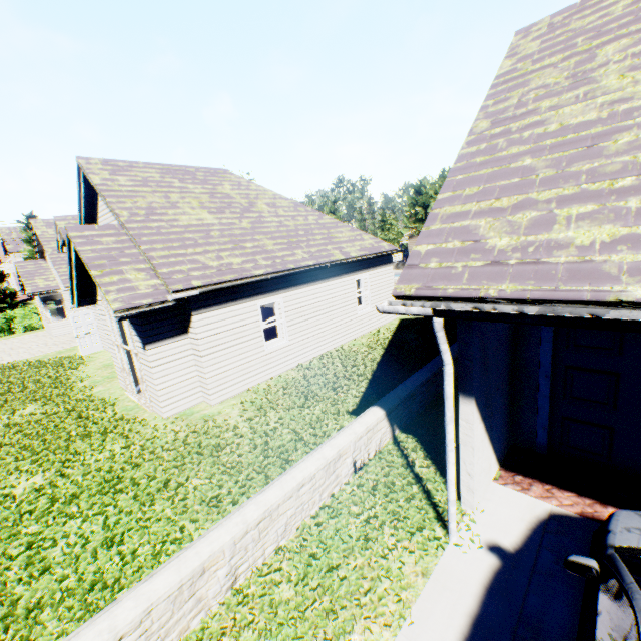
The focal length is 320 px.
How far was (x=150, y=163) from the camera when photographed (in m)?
12.1

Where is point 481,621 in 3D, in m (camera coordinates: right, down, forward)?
(1.74, 3.26, 3.47)

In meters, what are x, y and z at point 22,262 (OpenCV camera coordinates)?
(-20.95, -4.05, 22.53)

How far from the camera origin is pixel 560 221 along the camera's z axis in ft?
10.7

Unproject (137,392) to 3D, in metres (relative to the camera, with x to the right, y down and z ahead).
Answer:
(-6.23, 2.44, 10.92)

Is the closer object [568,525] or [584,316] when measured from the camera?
[584,316]

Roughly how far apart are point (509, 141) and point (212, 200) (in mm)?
10183

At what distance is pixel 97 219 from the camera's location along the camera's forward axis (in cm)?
1241

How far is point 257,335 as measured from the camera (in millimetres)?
10203

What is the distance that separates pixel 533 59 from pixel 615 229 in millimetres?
4677

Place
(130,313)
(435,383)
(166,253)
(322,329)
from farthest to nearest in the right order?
(322,329), (166,253), (435,383), (130,313)

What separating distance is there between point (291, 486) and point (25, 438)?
835 centimetres

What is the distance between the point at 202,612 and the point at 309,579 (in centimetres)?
131

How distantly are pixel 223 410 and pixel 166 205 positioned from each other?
22.6 ft

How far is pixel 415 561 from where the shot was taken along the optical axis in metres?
4.18

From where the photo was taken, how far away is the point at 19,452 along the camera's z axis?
7.92 meters

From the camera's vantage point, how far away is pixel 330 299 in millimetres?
12547

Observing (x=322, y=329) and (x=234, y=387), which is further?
(x=322, y=329)

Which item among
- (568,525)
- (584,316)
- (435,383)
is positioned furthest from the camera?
(435,383)

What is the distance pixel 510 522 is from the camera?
457 centimetres

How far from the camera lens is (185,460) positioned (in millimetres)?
6918

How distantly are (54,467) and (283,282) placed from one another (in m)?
7.52

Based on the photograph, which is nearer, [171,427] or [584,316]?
[584,316]
